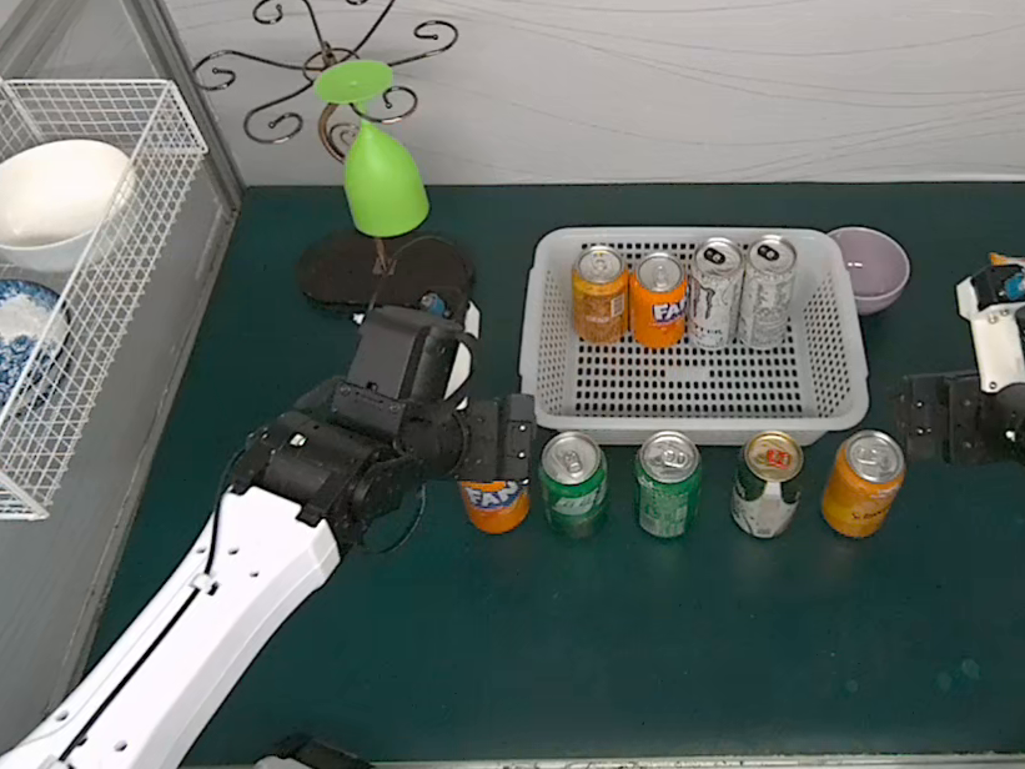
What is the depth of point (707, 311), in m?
1.012
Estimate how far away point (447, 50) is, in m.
0.911
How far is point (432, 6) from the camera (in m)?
1.063
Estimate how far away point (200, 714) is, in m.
0.453
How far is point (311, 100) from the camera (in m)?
0.879
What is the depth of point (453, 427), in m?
0.677
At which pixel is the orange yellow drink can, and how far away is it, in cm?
(867, 471), 86.5 cm
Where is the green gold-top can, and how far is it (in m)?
(765, 499), 0.863 m
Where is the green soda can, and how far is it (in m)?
(573, 463), 0.857 m
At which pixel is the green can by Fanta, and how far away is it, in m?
(669, 461), 0.863 m
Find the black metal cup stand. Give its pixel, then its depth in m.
(425, 274), 1.133 m
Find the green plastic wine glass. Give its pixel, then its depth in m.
(386, 189), 0.938 m
